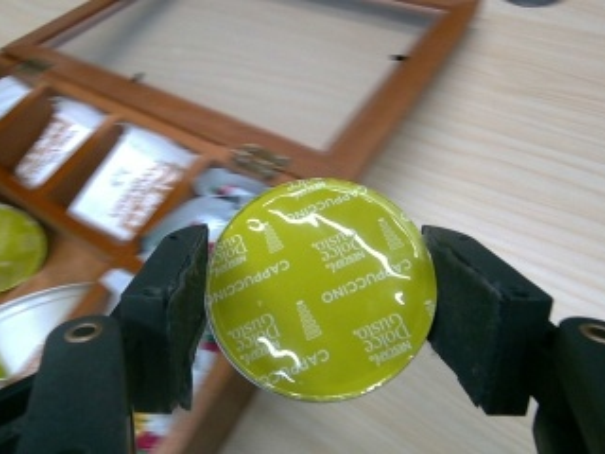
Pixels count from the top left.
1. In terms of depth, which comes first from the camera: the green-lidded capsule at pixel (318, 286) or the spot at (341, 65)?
The green-lidded capsule at pixel (318, 286)
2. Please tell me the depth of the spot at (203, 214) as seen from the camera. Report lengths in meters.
0.178 metres
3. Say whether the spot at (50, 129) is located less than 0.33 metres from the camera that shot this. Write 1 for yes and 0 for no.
1
